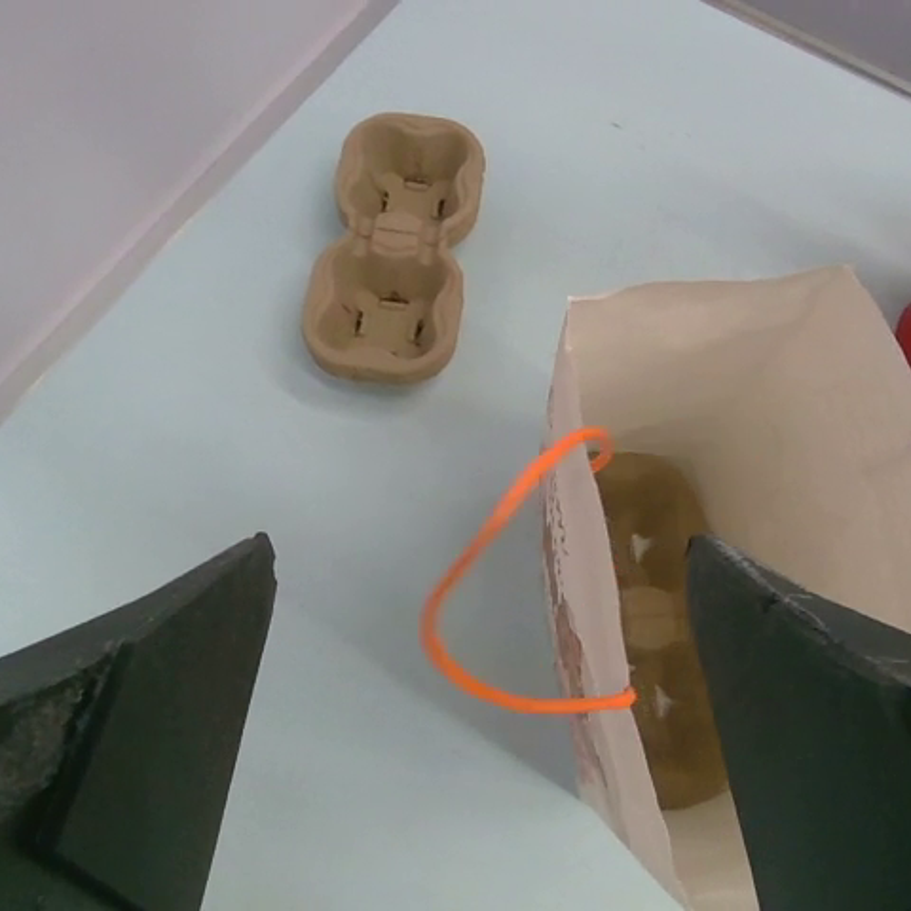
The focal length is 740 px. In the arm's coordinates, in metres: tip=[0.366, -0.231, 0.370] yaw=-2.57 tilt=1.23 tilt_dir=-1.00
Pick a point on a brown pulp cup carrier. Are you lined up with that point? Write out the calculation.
Brown pulp cup carrier: at (384, 302)
Going straight down, the gripper lands at: (481, 675)
Offset right in the image ≈ -0.071 m
Offset up in the image ≈ 0.263 m
Image right, in the arm's axes = (cos(yaw), sin(yaw)) = (cos(-2.57), sin(-2.57)) = (-0.841, -0.541)
Image up, in the arm's axes = (-sin(yaw), cos(yaw)) = (0.541, -0.841)
Move = offset right * image right + offset up * image up = -0.071 * (-0.841, -0.541) + 0.263 * (0.541, -0.841) = (0.202, -0.183) m
New position = tip + move = (0.366, -0.231) + (0.202, -0.183) = (0.568, -0.414) m
Distance to move = sqrt(0.202^2 + (-0.183)^2) = 0.273 m
Lined up (within 0.02 m)? 0.273 >= 0.02, so no
